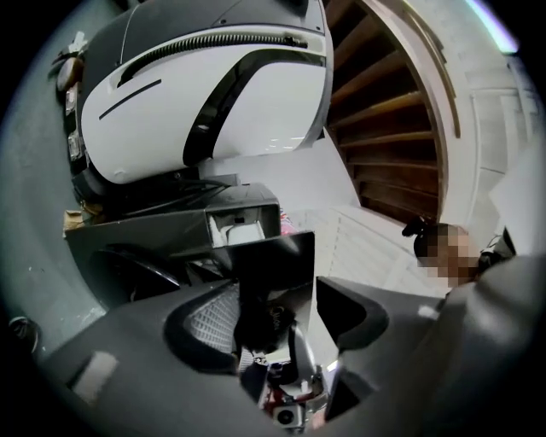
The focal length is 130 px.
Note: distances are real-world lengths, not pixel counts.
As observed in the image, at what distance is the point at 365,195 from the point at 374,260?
1095 mm

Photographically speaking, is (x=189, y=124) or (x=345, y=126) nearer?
(x=189, y=124)

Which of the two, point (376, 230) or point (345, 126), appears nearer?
point (345, 126)

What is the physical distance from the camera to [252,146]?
0.369 meters

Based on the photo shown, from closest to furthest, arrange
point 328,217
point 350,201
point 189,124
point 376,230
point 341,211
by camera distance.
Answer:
1. point 189,124
2. point 376,230
3. point 350,201
4. point 341,211
5. point 328,217

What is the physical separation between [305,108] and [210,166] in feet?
4.779

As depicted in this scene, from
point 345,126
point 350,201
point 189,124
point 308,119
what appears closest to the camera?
point 189,124

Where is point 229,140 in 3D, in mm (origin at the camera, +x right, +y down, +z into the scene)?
(-128, -219, 320)

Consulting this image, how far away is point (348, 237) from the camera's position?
240.4 cm

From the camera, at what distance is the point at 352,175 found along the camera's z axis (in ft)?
5.394

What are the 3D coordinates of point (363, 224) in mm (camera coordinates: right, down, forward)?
(1354, 95, 1723)

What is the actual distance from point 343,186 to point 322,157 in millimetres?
570

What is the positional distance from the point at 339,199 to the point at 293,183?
794 mm

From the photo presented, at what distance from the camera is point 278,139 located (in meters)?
0.361

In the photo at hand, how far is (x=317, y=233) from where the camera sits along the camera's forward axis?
12.217 feet

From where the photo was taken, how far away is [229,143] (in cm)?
33.0

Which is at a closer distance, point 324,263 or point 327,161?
point 327,161

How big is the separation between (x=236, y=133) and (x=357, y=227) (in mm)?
2468

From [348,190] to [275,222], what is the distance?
1.982 metres

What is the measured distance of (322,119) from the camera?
343mm

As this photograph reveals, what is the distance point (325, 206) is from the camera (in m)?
1.885

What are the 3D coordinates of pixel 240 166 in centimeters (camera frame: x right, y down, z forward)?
(-41.4, -61.4, 145.9)

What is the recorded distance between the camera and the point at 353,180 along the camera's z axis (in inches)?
65.88
